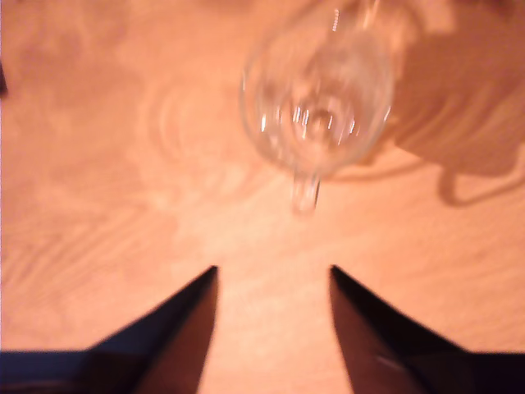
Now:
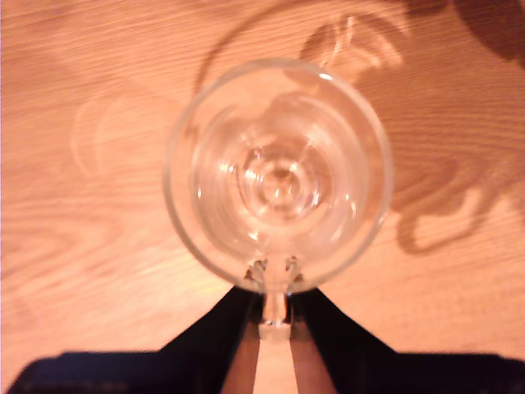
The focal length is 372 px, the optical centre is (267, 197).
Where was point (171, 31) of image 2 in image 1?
[203, 31]
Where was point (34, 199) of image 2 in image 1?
[115, 176]
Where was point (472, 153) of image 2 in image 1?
[457, 86]
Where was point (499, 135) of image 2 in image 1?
[478, 67]
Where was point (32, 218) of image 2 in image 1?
[116, 191]
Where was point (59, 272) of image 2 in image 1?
[139, 230]
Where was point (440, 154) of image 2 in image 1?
[430, 91]
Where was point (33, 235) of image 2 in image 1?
[117, 203]
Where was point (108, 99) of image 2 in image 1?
[162, 91]
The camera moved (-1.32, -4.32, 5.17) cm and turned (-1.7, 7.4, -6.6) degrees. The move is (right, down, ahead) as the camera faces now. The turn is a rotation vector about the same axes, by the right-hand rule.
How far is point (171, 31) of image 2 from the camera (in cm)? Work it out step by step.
Same point in image 1: (203, 31)
Lens distortion: small
Corrected for the turn = (203, 31) rotated by (1.7, -7.4, 6.6) degrees = (172, 3)
Parallax in y = 3 - 31 = -28 px
Pixels from centre = 3 - 197 = -194 px
Depth = (focal length · move down - pixels from centre · move ahead) / parallax = (372 · (-4.32) - (-194) · 5.17) / (-28) = (-1607.04 - (-1002.98)) / (-28) = -604.06 / (-28) = 21.6 cm
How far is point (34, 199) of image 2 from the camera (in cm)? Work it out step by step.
Same point in image 1: (115, 176)
Lens distortion: small
Corrected for the turn = (115, 176) rotated by (1.7, -7.4, 6.6) degrees = (59, 142)
Parallax in y = 142 - 199 = -57 px
Pixels from centre = 142 - 197 = -55 px
Depth = (focal length · move down - pixels from centre · move ahead) / parallax = (372 · (-4.32) - (-55) · 5.17) / (-57) = (-1607.04 - (-284.35)) / (-57) = -1322.69 / (-57) = 23.2 cm
